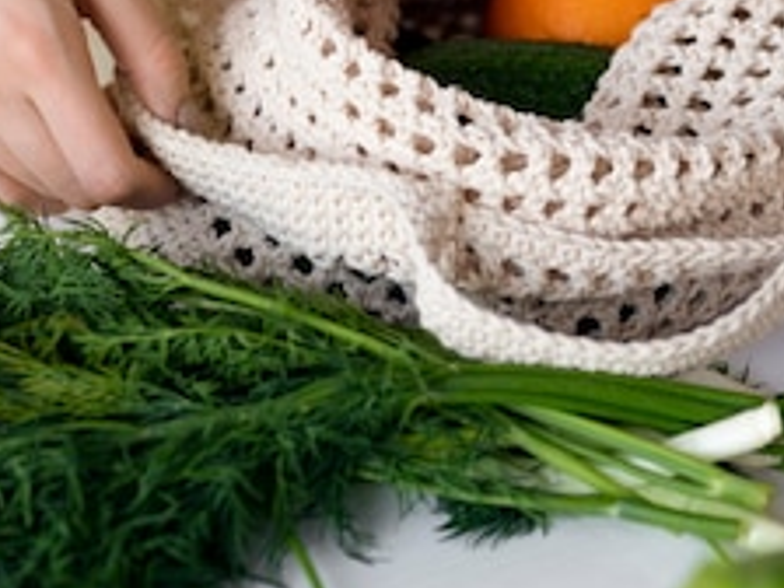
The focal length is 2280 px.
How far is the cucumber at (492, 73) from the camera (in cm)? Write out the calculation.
Edges: (399, 54), (605, 72)
True size ≈ 8.2 cm
Apparent size = √((605 - 399)² + (72 - 54)²) = 207 px
Distance from the camera = focal length · true size / apparent size = 2280 · 8.2 / 207 = 90.3 cm
